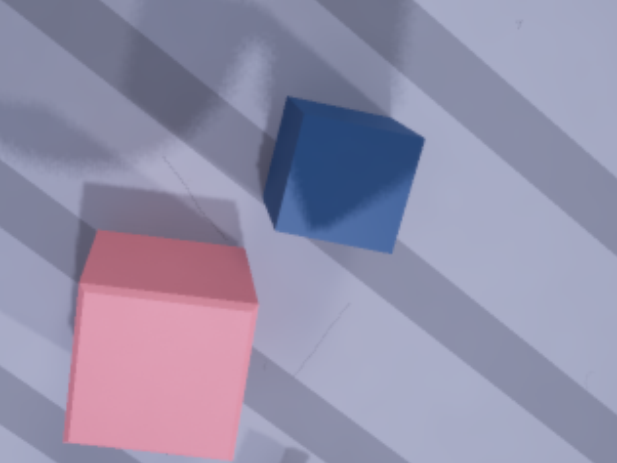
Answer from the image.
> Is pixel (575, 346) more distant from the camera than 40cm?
Nope
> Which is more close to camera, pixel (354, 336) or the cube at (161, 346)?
The cube at (161, 346)
